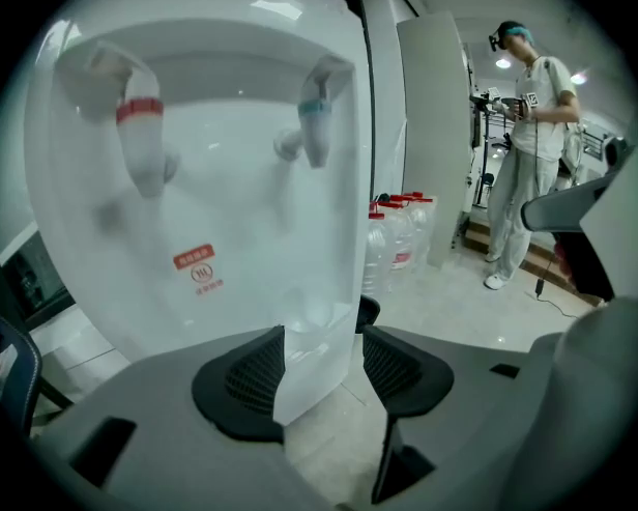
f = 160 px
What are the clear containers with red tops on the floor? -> They are large plastic bottles.
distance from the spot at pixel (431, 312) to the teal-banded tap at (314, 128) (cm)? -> ~90.4 cm.
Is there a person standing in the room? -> Yes, a person is standing on the right side of the photo.
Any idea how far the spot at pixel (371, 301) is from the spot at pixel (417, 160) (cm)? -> ~95.1 cm.
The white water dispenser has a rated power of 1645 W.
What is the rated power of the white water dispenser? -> 1645 W.
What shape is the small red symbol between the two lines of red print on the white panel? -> A circle.
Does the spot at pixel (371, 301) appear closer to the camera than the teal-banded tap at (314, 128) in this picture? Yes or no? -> No.
